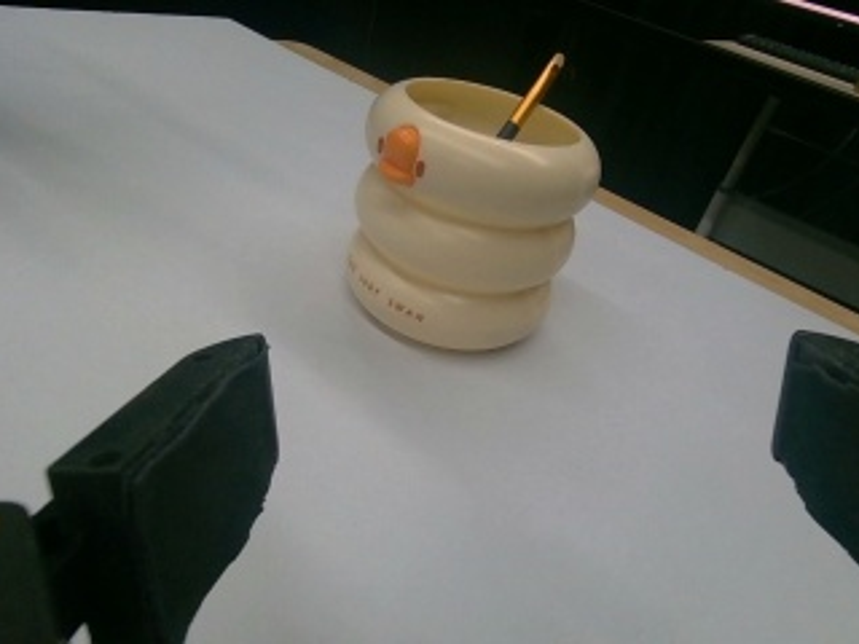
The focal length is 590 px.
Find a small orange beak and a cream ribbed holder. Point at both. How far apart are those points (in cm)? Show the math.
Small orange beak: pixel (401, 167), depth ≈ 22.0 cm
Cream ribbed holder: pixel (473, 197), depth ≈ 22.1 cm
Offset in the image plane ≈ 3.0 cm
Depth offset = 22.1 − 22.0 = 0.1 cm
Distance = √(offset in the image plane² + depth offset²) = √(3.0² + 0.1²) = 3.0 cm
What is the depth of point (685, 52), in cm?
123.0
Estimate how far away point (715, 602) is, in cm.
19.7
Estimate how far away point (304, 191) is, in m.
0.363
